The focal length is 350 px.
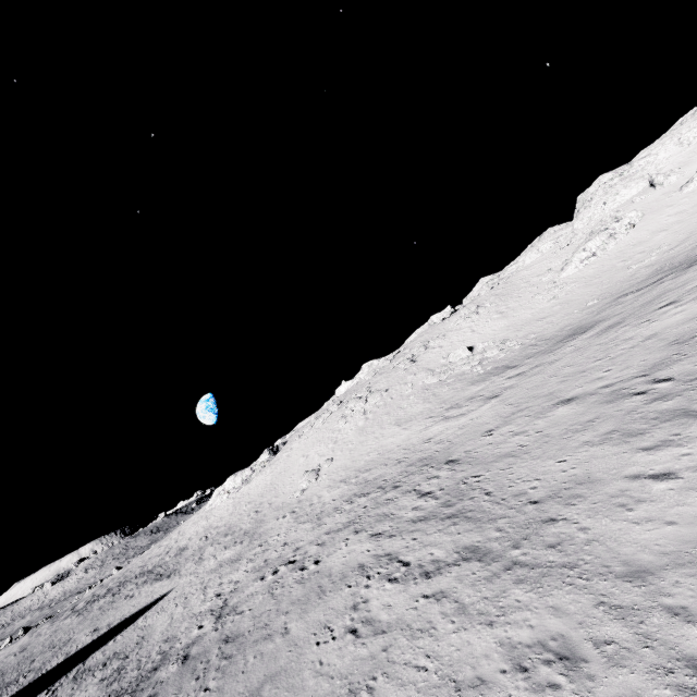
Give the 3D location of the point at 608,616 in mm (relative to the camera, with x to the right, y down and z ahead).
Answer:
(5404, 5585, 7250)

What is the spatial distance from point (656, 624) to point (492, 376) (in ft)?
84.4

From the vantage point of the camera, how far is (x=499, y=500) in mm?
13141

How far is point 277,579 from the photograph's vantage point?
730 inches

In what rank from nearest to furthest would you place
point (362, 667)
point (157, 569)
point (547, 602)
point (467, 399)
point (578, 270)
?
point (547, 602)
point (362, 667)
point (467, 399)
point (157, 569)
point (578, 270)

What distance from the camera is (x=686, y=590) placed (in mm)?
6902

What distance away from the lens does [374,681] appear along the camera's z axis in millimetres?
8828

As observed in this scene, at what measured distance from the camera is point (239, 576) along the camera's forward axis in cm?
2358

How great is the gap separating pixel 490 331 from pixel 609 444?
32.2 metres

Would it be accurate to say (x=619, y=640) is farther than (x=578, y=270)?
No

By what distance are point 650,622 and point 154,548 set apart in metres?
68.5

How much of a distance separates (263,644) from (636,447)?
15069mm

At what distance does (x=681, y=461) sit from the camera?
998cm

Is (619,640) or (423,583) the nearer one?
(619,640)

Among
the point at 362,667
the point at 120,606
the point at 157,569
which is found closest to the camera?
the point at 362,667

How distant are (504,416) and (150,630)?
2722 cm

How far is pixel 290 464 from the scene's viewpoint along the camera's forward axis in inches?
1770

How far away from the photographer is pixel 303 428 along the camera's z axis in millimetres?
58125

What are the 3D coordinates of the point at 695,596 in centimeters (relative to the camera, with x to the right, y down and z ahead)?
(670, 479, 673)

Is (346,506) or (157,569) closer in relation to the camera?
(346,506)

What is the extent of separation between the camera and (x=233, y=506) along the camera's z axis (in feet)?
149

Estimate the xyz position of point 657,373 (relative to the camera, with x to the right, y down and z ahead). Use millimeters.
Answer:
(13102, 1040, 14789)

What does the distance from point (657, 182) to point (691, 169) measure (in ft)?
11.3
